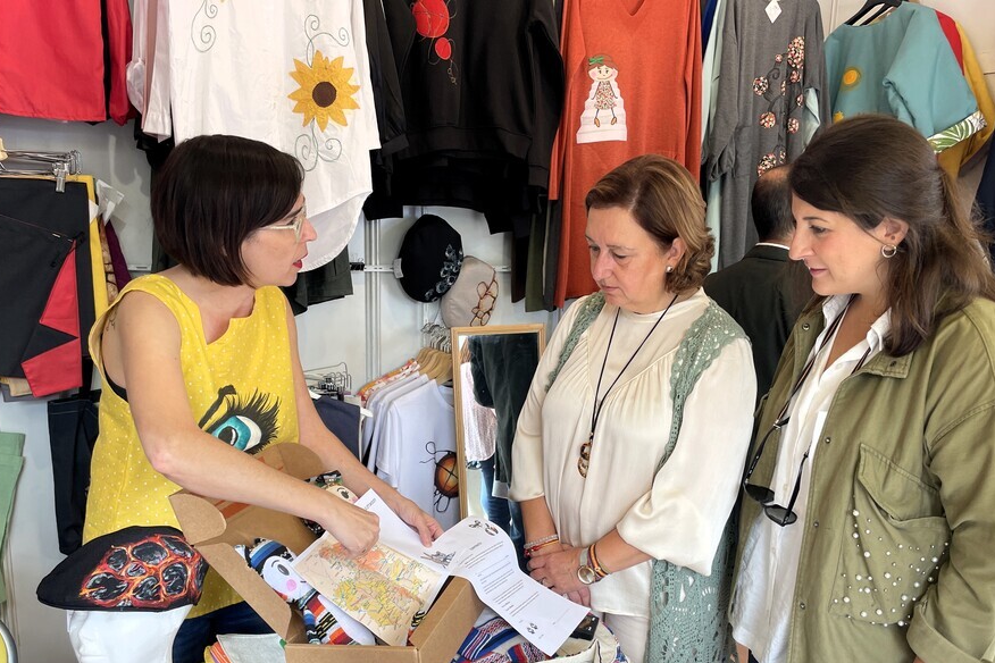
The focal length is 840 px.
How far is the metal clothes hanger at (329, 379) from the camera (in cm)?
295.3
